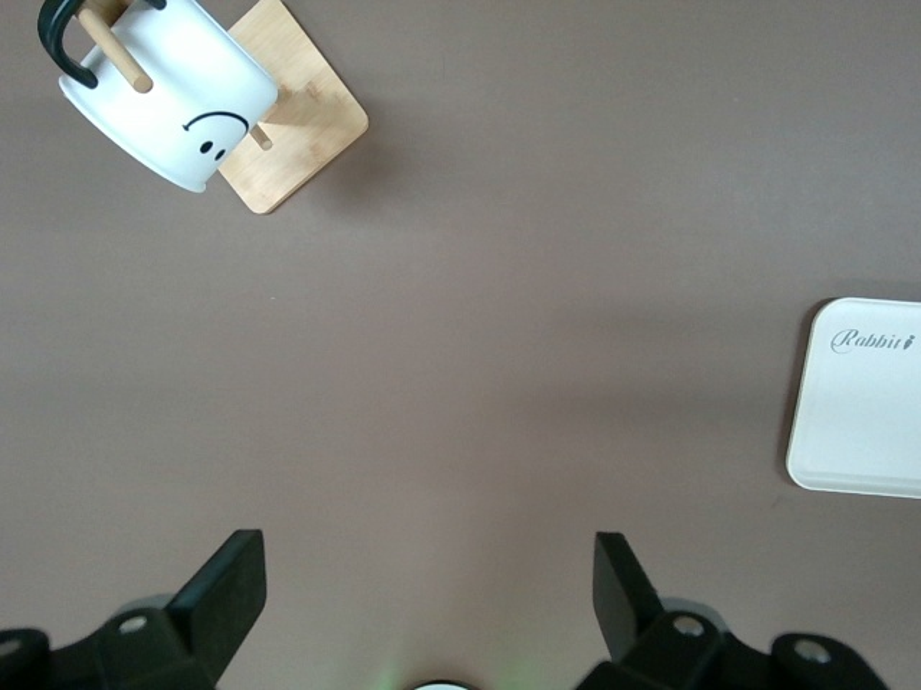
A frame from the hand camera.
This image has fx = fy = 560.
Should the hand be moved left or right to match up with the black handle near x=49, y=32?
left

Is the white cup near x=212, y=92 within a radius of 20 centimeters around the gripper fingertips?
nope

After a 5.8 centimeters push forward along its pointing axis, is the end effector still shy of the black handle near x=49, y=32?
yep

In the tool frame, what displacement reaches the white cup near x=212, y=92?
13.8 centimeters left, 19.9 centimeters up, 17.7 centimeters forward

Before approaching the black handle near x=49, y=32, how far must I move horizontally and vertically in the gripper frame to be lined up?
20.1 centimeters left, 21.3 centimeters up

